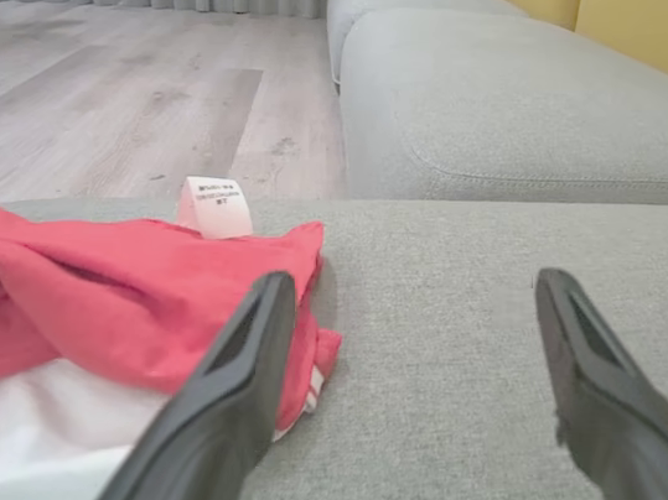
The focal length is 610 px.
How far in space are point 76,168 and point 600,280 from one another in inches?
52.83

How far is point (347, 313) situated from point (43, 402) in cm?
13.0

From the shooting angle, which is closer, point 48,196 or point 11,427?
point 11,427

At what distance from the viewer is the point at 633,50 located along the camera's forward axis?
1.23 meters

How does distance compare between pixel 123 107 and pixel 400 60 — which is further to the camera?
pixel 123 107

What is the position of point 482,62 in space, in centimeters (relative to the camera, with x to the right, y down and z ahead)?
(22.7, -28.7, 89.7)

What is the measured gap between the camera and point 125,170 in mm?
1430

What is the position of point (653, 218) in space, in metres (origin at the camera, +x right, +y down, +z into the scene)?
(0.228, -0.023, 0.405)

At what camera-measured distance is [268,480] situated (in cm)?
21.0

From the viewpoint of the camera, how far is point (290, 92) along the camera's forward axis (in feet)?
6.75

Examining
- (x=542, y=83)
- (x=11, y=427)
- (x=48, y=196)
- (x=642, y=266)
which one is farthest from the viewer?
(x=48, y=196)

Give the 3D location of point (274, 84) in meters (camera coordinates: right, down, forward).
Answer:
(-0.199, -0.575, 2.133)

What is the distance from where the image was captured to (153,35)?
2.79 m

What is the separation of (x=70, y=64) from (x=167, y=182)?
1.18 m

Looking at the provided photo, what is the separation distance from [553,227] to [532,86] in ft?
1.48

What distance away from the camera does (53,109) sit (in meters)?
1.79

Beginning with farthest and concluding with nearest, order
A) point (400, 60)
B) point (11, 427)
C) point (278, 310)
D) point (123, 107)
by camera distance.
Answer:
point (123, 107) → point (400, 60) → point (11, 427) → point (278, 310)

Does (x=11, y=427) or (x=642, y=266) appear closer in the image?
(x=11, y=427)

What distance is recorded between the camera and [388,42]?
1114 mm

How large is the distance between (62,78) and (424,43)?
1490mm

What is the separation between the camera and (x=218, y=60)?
2.43m

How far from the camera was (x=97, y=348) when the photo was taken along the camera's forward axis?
211 millimetres
